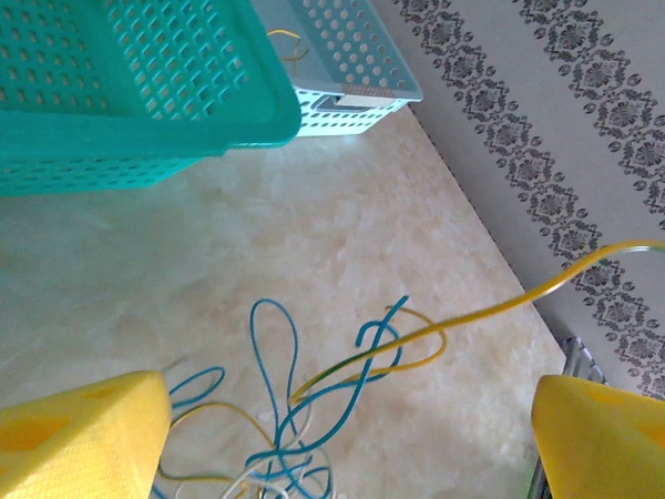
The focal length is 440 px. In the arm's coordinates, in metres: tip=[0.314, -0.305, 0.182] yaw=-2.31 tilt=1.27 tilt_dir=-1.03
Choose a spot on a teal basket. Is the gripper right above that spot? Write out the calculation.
Teal basket: at (139, 72)
Spot straight below the gripper: (94, 494)
Error right in the picture ≈ -0.067 m, after correcting for the viewing angle (in raw pixels, the point is right of the landing spot)
Error up in the picture ≈ 0.230 m
Picture right, in the arm's axes = (cos(yaw), sin(yaw)) = (cos(-2.31), sin(-2.31)) = (-0.674, -0.739)
Picture up, in the arm's axes = (-sin(yaw), cos(yaw)) = (0.739, -0.674)
Move = error right × picture right + error up × picture up = -0.067 × (-0.674, -0.739) + 0.230 × (0.739, -0.674) = (0.215, -0.106) m
Target = tip + move = (0.314, -0.305) + (0.215, -0.106) = (0.529, -0.411) m
Length of the move = √(0.215² + (-0.106)²) = 0.240 m
Lined up (within 0.02 m)? 0.240 ≥ 0.02, so no
